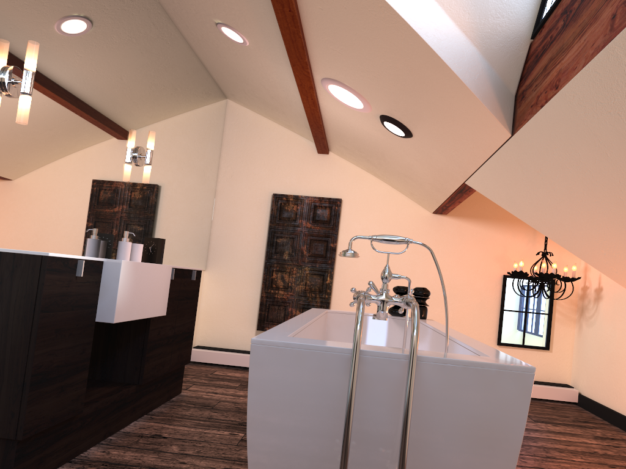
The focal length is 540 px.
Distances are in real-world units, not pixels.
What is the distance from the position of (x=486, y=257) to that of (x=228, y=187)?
2.47m

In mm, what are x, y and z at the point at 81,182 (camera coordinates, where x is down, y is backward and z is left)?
(-372, -2729, 1169)

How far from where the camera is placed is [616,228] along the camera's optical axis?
202cm

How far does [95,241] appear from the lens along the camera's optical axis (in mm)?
2933

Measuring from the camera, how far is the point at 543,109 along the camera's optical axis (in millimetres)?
2006

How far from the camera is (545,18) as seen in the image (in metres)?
2.08

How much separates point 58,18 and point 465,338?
2.28 m

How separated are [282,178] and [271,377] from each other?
12.2ft

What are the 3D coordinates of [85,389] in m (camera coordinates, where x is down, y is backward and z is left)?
(0.56, -2.26, 0.95)

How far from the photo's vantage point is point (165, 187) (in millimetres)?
3877

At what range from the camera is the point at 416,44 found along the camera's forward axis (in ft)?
7.20

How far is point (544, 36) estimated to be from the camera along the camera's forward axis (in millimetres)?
2100

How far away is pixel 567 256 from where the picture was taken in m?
4.84

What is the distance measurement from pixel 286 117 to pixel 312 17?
2.23m

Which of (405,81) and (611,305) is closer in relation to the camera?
(405,81)

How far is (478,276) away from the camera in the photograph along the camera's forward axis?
4.90 metres

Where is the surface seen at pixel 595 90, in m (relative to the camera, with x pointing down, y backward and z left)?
(-0.51, -1.66, -0.86)

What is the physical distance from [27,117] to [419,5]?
1599 millimetres

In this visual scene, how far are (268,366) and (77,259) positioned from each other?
38.2 inches

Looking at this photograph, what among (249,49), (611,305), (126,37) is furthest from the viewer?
(611,305)

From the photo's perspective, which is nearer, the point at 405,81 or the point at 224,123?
the point at 405,81

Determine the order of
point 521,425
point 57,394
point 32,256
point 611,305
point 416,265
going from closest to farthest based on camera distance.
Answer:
point 521,425 < point 32,256 < point 57,394 < point 611,305 < point 416,265
